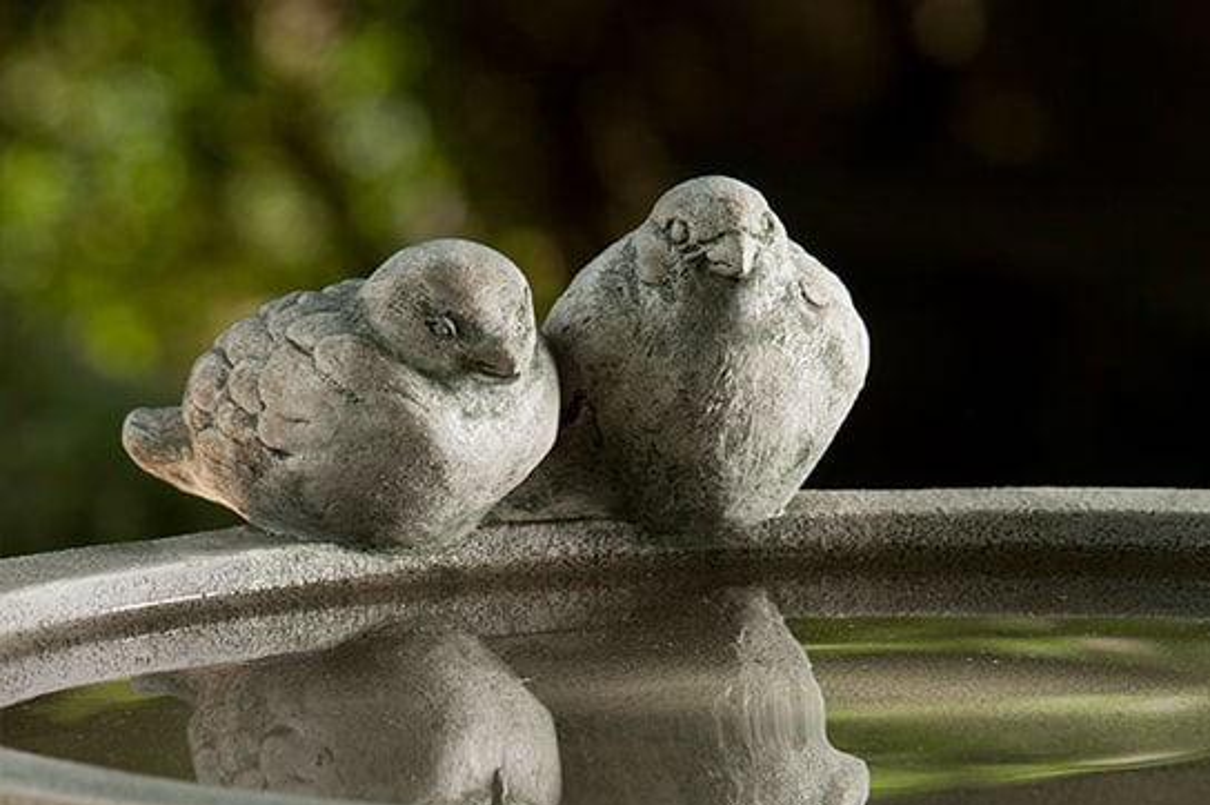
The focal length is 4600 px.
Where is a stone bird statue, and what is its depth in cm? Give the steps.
Location: (365, 405)
Edges: (143, 468), (548, 352)
Apparent span = sqrt((548 - 143)**2 + (468 - 352)**2) = 421 px
True span ~ 11.5 cm
Depth = focal length * true span / apparent span = 4600 * 11.5 / 421 = 125.7 cm
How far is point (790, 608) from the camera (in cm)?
131.0
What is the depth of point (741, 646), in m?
1.25
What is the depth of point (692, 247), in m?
1.27
